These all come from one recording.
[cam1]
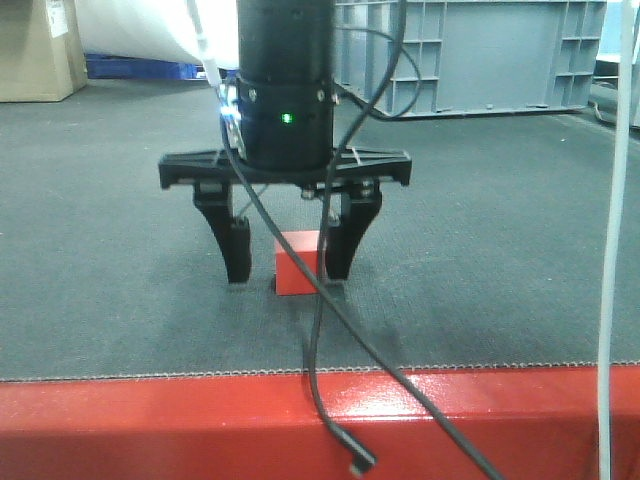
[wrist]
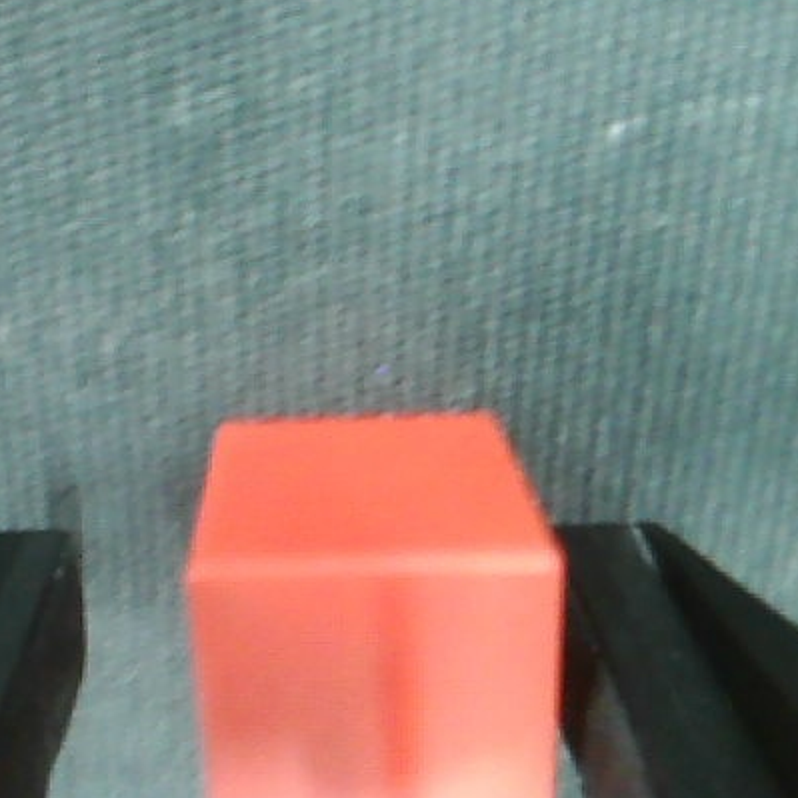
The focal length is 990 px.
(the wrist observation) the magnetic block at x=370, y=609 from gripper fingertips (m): 0.028
